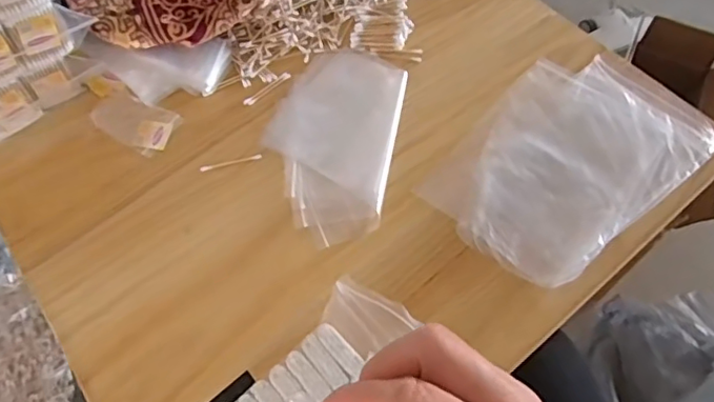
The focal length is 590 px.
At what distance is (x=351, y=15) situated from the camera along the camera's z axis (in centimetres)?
82.1

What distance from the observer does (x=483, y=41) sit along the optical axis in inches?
31.67

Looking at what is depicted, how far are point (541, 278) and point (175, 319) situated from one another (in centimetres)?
38.1

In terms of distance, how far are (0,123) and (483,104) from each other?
59.4cm

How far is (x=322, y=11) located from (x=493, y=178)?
13.50 inches

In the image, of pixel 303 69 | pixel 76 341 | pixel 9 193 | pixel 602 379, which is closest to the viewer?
pixel 76 341

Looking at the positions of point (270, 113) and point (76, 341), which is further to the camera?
point (270, 113)

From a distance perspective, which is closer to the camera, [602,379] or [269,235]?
[269,235]

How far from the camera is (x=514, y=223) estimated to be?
0.667m

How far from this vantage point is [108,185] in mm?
689

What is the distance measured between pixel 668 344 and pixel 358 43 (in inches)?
27.78

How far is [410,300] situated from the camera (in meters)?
0.638

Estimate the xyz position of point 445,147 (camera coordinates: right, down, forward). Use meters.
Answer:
(0.108, -0.067, 0.731)

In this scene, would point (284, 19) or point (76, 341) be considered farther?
point (284, 19)

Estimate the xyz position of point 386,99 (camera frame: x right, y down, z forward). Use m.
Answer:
(0.037, -0.130, 0.747)

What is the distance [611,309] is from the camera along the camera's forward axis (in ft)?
3.608

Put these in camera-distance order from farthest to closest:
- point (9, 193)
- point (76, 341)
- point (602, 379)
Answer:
1. point (602, 379)
2. point (9, 193)
3. point (76, 341)

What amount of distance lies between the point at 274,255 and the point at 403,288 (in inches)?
5.59

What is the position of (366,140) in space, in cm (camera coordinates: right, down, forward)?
(1.1, -7.4, 71.1)

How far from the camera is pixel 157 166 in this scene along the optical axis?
70.2 cm

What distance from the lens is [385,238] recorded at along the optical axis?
0.660 meters

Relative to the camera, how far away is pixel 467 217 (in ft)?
2.206

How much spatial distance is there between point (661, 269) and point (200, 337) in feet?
3.146
